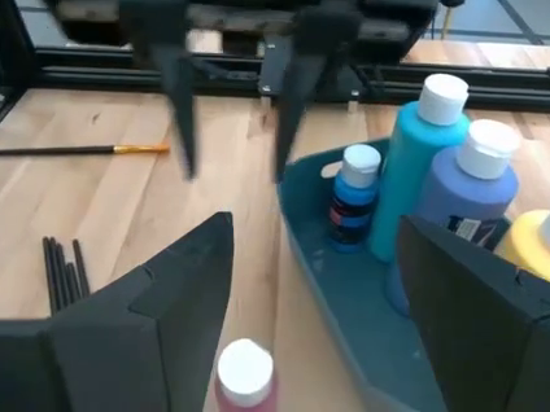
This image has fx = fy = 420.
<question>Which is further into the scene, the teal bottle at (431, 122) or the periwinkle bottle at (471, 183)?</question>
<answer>the teal bottle</answer>
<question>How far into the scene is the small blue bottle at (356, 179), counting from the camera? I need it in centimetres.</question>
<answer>31.0 cm</answer>
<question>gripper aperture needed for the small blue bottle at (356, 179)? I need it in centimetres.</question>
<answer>3.2 cm</answer>
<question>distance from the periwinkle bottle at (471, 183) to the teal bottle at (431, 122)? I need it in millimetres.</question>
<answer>54 mm</answer>
